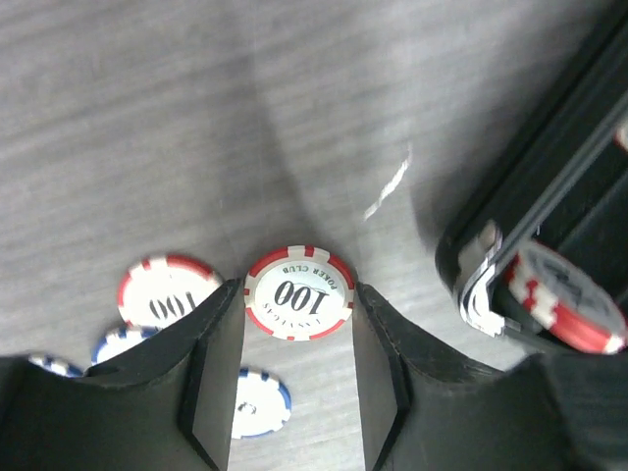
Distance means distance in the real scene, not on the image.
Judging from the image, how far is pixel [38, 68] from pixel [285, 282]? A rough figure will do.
9 centimeters
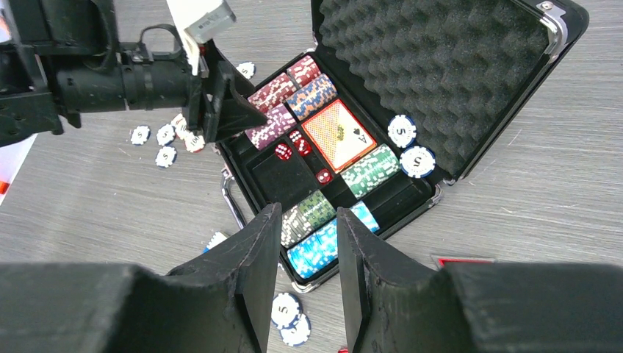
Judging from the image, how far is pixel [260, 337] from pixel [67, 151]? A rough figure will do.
70 centimeters
